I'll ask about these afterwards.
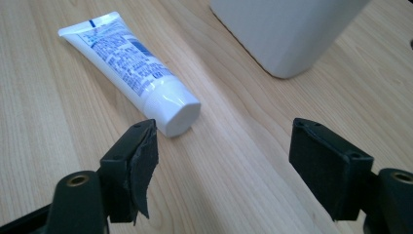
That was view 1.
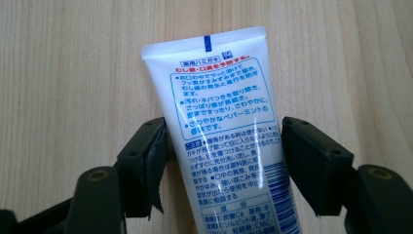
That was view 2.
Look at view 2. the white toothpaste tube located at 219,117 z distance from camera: 88 mm
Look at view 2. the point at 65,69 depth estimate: 107 mm
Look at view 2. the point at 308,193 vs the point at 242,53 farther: the point at 242,53
